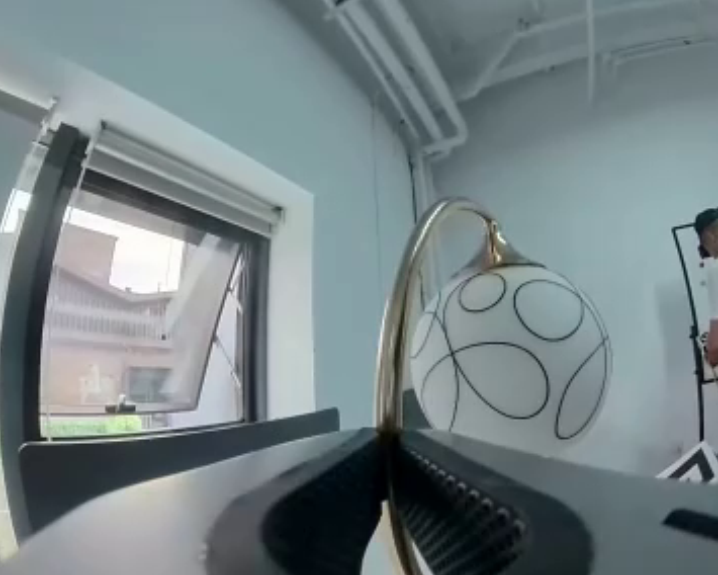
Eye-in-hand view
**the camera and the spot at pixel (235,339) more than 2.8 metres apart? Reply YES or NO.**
NO.

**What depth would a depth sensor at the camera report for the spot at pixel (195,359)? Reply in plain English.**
Depth: 1.20 metres.

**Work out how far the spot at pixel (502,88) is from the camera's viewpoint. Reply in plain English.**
2.17 metres, roughly.

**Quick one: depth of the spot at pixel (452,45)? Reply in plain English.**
It's roughly 1.99 metres from the lens.

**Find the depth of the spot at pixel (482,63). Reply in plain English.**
It's 1.95 metres away.

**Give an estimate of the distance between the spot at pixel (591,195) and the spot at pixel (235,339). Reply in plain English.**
That's roughly 2.29 metres.

